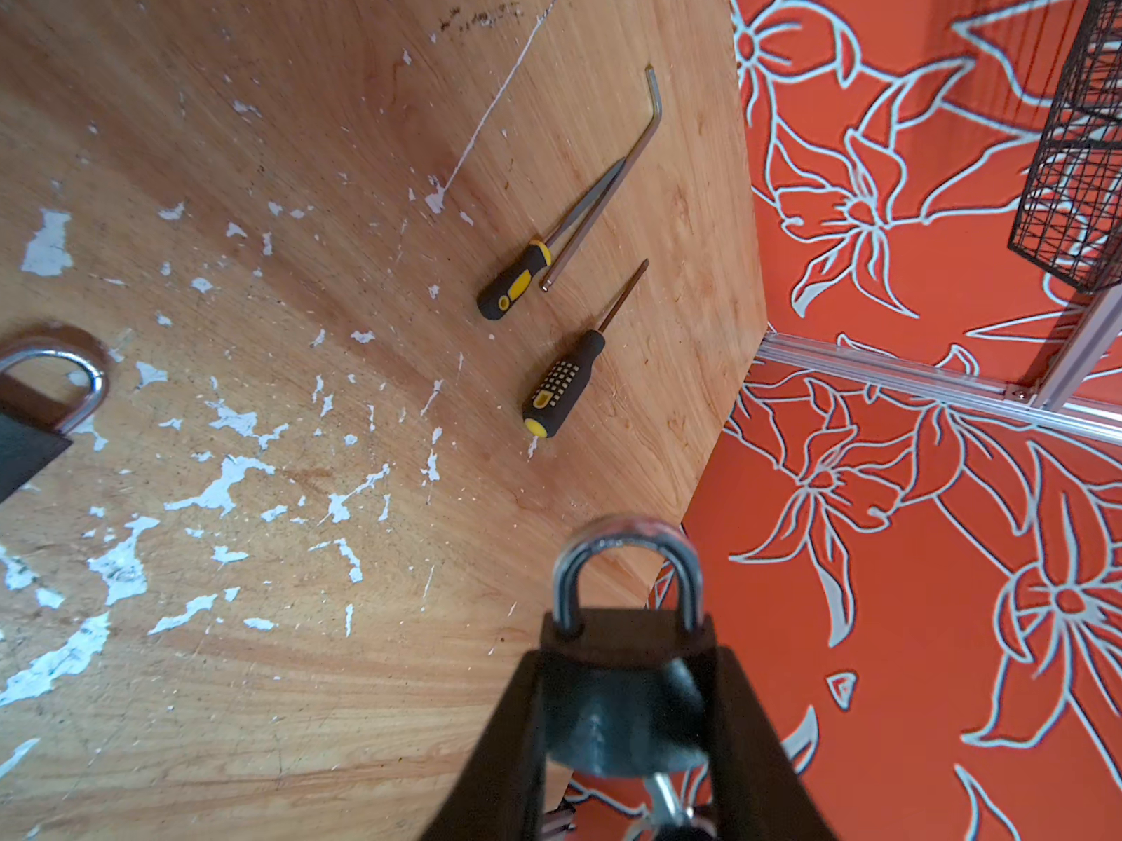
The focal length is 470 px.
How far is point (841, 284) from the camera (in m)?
0.689
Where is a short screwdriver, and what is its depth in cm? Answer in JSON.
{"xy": [548, 407], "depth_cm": 33.1}
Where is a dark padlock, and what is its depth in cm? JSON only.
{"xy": [627, 661], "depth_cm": 8.2}
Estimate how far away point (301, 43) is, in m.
0.187
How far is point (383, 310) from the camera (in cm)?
24.1
